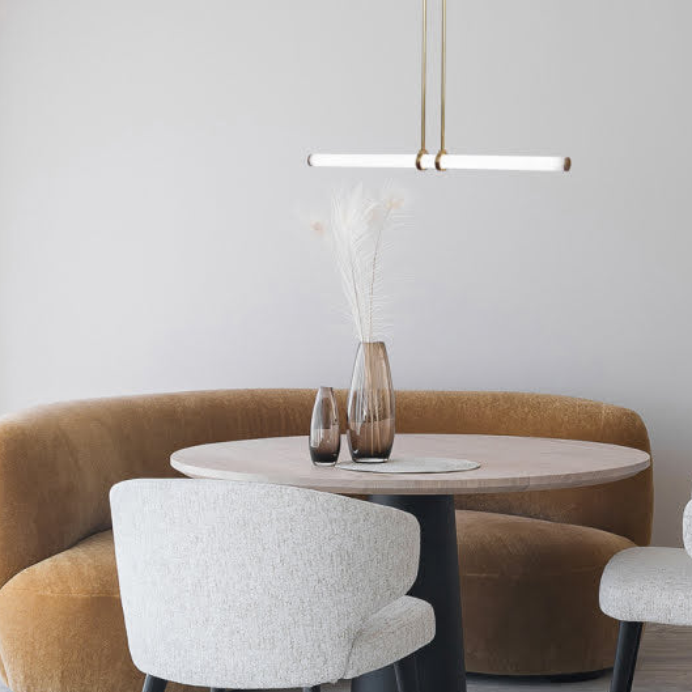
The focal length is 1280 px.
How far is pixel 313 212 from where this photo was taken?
4486mm

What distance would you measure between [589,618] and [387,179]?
169 cm

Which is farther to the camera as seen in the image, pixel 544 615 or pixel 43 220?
pixel 43 220

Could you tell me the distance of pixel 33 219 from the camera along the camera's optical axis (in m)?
4.55

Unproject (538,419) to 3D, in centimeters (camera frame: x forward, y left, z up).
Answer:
(419, -63, -24)

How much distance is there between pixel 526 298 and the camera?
448 centimetres

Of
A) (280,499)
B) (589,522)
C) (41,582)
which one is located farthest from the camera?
(589,522)

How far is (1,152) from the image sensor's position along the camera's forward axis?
454cm

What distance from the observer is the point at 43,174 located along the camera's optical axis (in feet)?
14.9

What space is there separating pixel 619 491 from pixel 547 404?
391 mm

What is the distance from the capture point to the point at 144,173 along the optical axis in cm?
454

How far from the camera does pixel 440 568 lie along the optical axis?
311 centimetres

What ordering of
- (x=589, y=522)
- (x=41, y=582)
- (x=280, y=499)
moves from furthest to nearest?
(x=589, y=522), (x=41, y=582), (x=280, y=499)

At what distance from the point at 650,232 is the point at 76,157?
2.04m

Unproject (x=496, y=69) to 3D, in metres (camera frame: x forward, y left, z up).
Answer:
(4.45, -0.53, 0.97)

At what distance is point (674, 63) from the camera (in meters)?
4.42

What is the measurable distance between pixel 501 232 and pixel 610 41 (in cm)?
77

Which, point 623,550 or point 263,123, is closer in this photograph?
point 623,550

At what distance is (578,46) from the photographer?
4431 mm

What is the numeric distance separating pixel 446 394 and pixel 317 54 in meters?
1.28

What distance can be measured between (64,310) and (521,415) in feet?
5.41

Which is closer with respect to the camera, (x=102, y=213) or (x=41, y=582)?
(x=41, y=582)

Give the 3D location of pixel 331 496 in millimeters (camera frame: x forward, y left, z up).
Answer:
(2375, 26, -279)
